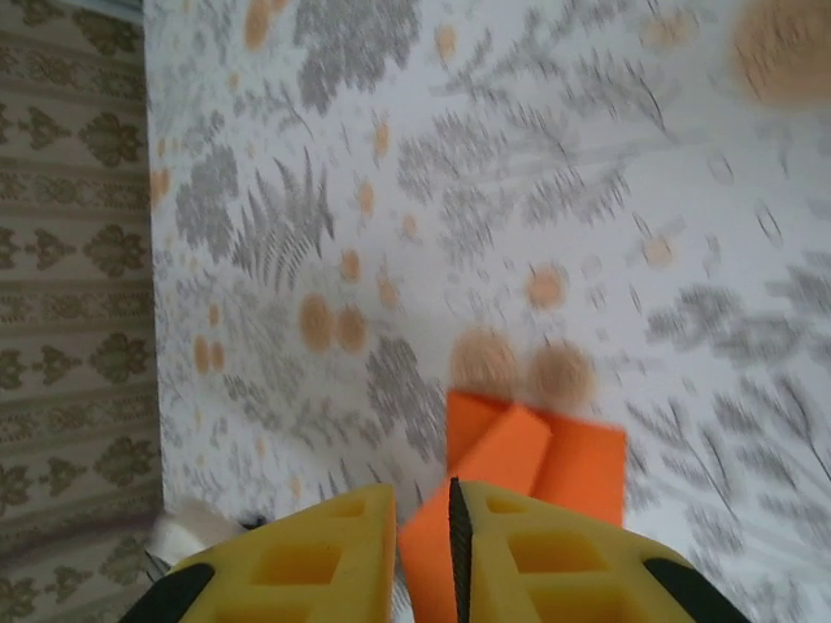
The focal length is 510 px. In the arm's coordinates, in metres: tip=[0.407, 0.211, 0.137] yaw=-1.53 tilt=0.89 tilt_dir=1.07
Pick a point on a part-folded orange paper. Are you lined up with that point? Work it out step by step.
Part-folded orange paper: pixel (558, 460)
Where the gripper would land if lowered vertically: (680, 400)
Gap right in the picture ≈ -0.049 m
Gap up in the picture ≈ -0.033 m
Picture right, in the arm's axes = (cos(yaw), sin(yaw)) = (cos(-1.53), sin(-1.53)) = (0.041, -0.999)
Picture up, in the arm's axes = (-sin(yaw), cos(yaw)) = (0.999, 0.041)
Move = gap right * picture right + gap up * picture up = -0.049 * (0.041, -0.999) + (-0.033) * (0.999, 0.041) = (-0.035, 0.048) m
Goal = tip + move = (0.407, 0.211) + (-0.035, 0.048) = (0.372, 0.259) m
Length of the move = sqrt((-0.035)^2 + 0.048^2) = 0.059 m
Lined up (within 0.02 m)? 0.059 >= 0.02, so no
